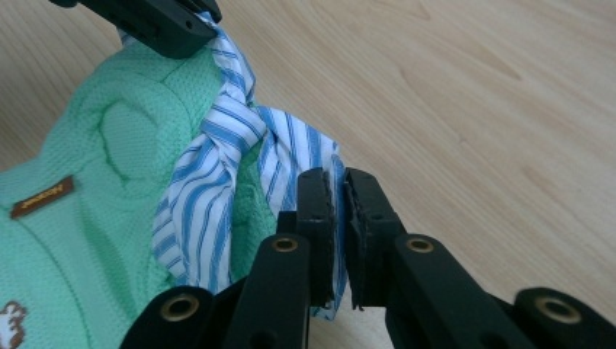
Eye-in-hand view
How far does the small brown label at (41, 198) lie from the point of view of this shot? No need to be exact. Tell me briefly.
Depth: 16 centimeters.
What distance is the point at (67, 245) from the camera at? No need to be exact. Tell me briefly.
It's roughly 15 centimeters from the lens.
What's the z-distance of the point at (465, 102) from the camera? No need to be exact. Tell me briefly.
About 19 centimeters.
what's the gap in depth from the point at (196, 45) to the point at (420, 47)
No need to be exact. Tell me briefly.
Roughly 8 centimeters farther from the camera.
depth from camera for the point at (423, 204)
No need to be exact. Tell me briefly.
16 centimeters.
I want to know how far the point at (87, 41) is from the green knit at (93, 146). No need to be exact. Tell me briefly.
Roughly 10 centimeters in a straight line.
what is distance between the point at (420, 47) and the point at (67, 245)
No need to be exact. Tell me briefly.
It comes to 23 centimeters.
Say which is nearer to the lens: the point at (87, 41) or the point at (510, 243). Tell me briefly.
Going with the point at (510, 243).
